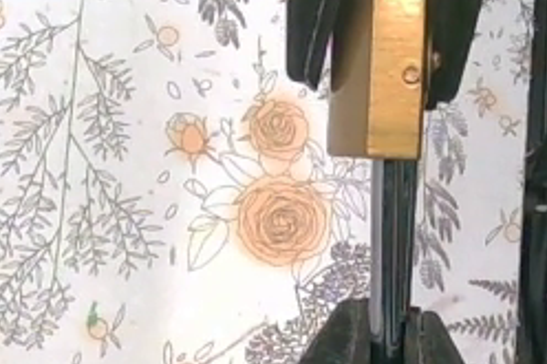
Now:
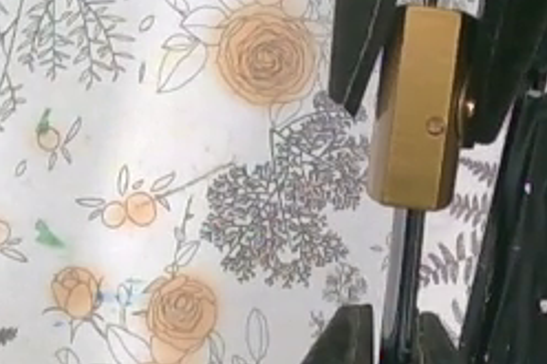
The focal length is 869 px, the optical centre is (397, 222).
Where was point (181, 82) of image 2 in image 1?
[209, 258]
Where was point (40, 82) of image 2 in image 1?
[85, 280]
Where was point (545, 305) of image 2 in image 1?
out of view
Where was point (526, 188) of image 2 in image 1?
out of view
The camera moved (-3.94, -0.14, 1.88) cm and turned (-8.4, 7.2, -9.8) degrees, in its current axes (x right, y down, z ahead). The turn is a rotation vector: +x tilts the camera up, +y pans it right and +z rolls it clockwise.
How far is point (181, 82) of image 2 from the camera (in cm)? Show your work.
In image 1: (209, 258)
Lens distortion: small
Corrected for the turn = (209, 258) rotated by (8.4, -7.2, 9.8) degrees = (97, 86)
Shift in x = 97 - 181 = -84 px
Pixels from centre = 97 - 397 = -300 px
Depth = (focal length * move right - pixels from centre * move ahead) / shift = (869 * (-3.94) - (-300) * 1.88) / (-84) = (-3423.86 - (-564)) / (-84) = -2859.86 / (-84) = 34.0 cm
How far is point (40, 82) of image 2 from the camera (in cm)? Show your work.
In image 1: (85, 280)
Lens distortion: small
Corrected for the turn = (85, 280) rotated by (8.4, -7.2, 9.8) degrees = (-41, 85)
Shift in x = -41 - 40 = -81 px
Pixels from centre = -41 - 397 = -438 px
Depth = (focal length * move right - pixels from centre * move ahead) / shift = (869 * (-3.94) - (-438) * 1.88) / (-81) = (-3423.86 - (-823.44)) / (-81) = -2600.42 / (-81) = 32.1 cm
